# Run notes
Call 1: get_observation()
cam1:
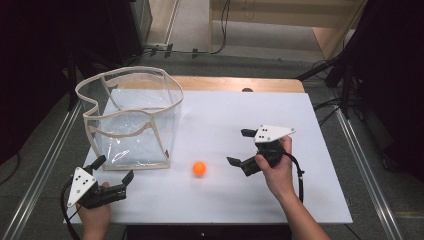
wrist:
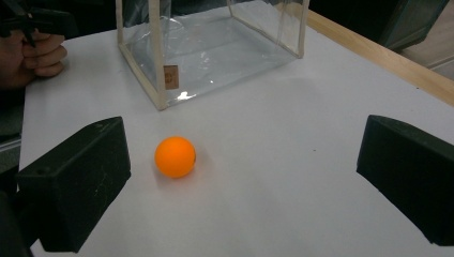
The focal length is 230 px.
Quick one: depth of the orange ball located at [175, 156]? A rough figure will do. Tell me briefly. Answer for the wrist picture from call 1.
The depth is 21 cm.
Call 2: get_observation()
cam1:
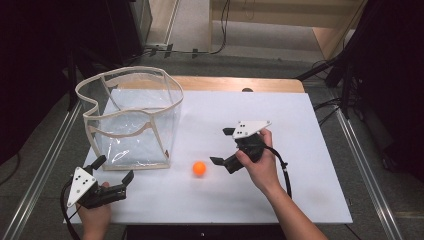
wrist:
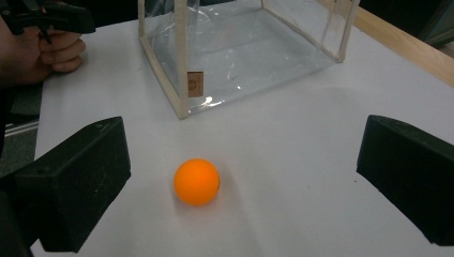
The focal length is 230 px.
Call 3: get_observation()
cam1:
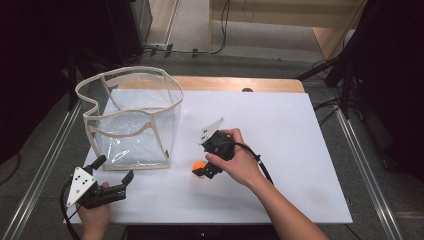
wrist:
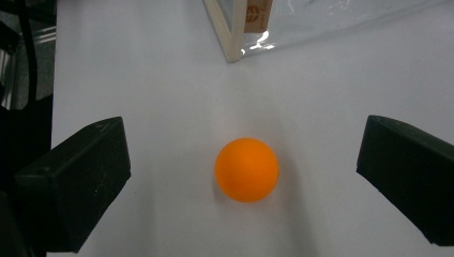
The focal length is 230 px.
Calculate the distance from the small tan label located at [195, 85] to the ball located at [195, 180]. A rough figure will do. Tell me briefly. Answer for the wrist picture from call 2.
That's roughly 11 cm.
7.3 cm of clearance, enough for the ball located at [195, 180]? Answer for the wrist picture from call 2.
Yes
